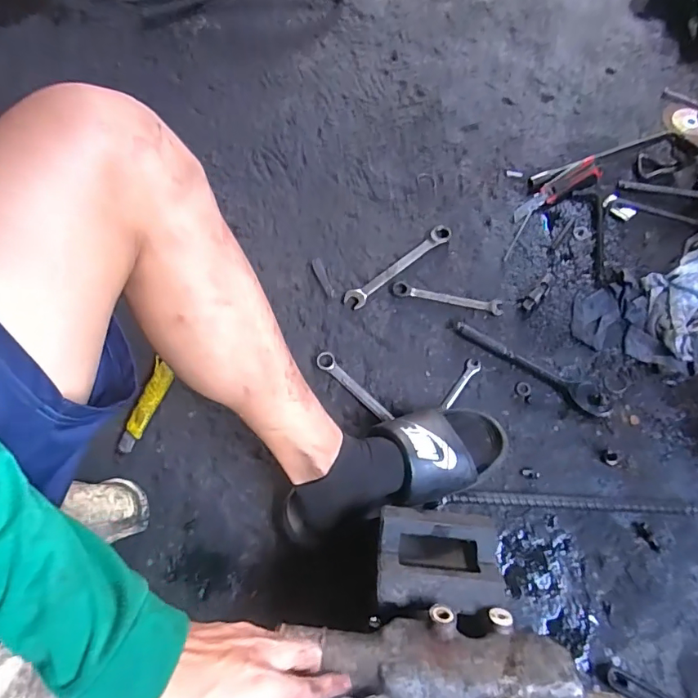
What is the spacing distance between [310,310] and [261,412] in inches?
12.06

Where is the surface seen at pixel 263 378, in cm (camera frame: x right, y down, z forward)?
(-8.5, 3.0, 47.9)

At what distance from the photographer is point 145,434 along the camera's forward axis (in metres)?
0.692

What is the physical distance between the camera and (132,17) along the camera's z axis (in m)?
1.105

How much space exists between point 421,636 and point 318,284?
53.0cm

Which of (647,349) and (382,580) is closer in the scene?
(382,580)

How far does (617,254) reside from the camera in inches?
31.53

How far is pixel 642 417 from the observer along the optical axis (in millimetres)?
688

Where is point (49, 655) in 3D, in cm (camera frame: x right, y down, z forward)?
(-17.4, 17.8, 28.0)

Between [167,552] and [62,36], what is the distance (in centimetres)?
114.1

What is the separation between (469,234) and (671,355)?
0.357 m

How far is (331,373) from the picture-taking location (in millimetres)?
721

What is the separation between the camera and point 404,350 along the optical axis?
74.8 cm

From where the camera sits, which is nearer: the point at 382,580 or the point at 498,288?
the point at 382,580

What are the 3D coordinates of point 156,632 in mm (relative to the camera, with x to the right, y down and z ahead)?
(-125, 184, 314)

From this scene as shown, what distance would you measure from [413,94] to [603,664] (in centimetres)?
98.5

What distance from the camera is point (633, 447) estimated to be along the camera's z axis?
0.668 m

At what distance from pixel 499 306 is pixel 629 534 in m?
0.358

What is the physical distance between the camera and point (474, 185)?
859mm

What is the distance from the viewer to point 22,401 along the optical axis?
365 millimetres

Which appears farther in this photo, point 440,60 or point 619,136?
point 440,60

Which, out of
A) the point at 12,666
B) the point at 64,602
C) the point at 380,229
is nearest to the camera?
the point at 64,602

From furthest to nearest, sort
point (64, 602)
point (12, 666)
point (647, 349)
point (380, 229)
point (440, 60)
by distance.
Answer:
1. point (440, 60)
2. point (380, 229)
3. point (647, 349)
4. point (12, 666)
5. point (64, 602)
